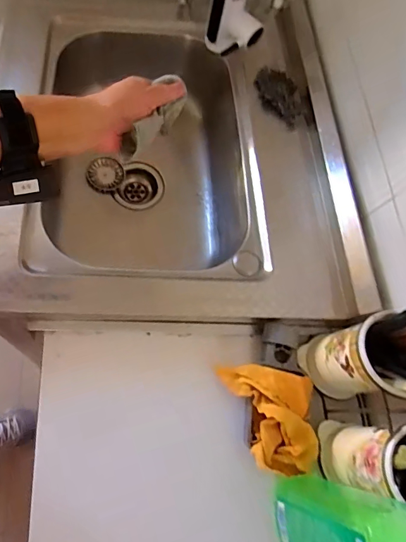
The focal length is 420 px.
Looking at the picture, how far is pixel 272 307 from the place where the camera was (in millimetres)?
585

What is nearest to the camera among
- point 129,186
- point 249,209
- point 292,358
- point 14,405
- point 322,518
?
point 322,518

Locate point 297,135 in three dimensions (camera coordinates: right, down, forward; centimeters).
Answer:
(15.0, -22.9, 70.6)

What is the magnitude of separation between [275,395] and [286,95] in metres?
0.456

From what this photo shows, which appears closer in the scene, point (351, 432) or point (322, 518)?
point (322, 518)

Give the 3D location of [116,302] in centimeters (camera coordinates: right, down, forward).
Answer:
(-11.6, 3.8, 54.2)

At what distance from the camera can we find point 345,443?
0.557 meters

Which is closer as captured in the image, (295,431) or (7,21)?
(295,431)

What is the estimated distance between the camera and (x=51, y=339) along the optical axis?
1.829 ft

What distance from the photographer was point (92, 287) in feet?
1.777

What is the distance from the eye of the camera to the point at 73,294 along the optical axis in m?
0.532

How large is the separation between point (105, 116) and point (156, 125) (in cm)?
5.9

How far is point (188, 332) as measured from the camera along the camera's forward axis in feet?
1.997

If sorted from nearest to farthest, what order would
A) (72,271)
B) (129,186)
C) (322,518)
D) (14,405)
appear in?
(322,518)
(72,271)
(129,186)
(14,405)

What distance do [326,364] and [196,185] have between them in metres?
0.389

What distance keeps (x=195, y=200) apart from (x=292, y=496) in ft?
1.561

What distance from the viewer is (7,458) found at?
1.094 metres

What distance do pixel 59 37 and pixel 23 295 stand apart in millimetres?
476

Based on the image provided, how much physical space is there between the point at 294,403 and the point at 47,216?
42.4 cm

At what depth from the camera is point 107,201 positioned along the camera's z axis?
764 millimetres

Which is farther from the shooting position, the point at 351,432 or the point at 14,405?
the point at 14,405

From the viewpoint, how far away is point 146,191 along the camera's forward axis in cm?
80.8

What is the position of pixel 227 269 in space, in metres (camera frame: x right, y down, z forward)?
(0.028, -0.007, 0.599)
